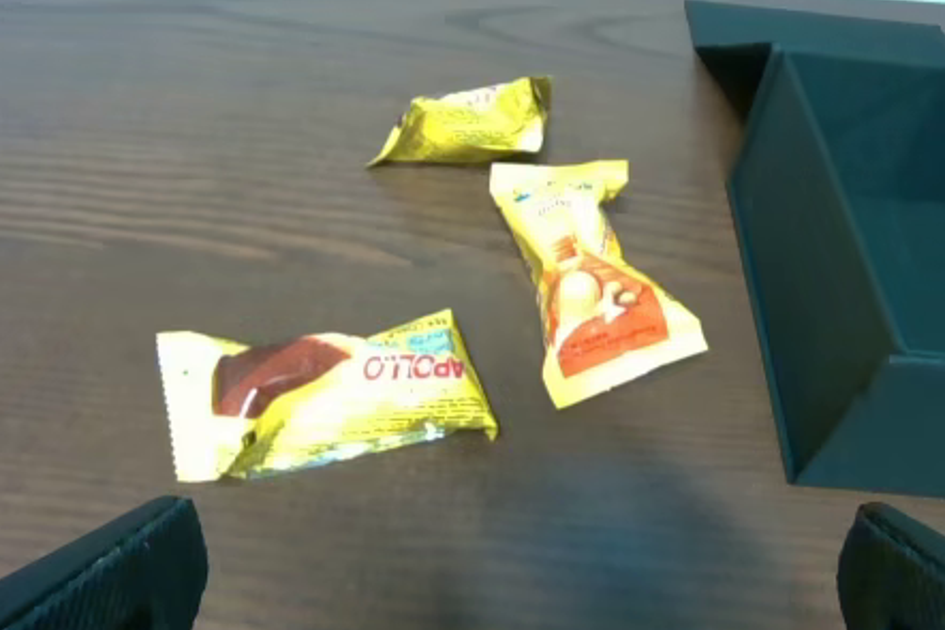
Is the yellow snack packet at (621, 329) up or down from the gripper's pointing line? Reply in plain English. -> The gripper should go down.
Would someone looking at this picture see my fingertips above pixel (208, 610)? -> Yes.
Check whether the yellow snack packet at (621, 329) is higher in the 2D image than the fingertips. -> Yes.
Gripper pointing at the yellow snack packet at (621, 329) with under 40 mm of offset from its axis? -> no
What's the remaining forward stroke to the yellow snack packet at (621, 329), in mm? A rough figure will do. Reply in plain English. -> 169 mm from the fingertips.
